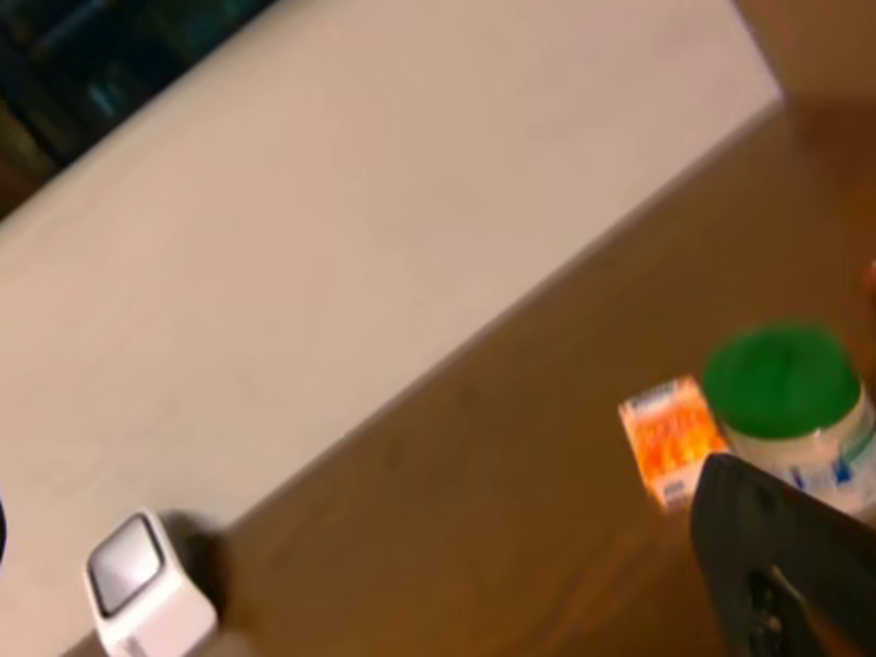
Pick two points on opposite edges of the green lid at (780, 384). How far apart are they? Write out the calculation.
Physical size ≈ 5.7 cm
Edge pixels: (758, 331), (803, 436)
Apparent size = √((803 − 758)² + (436 − 331)²) = 114 px
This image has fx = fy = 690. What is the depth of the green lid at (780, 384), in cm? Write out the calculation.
Depth = focal length × physical size / apparent size = 690 × 5.7 / 114 = 34.5 cm
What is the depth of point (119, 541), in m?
0.638
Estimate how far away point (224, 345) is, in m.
0.664
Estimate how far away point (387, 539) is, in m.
0.544
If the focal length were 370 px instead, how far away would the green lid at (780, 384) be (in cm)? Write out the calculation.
Depth = focal length × physical size / apparent size = 370 × 5.7 / 114 = 18.5 cm
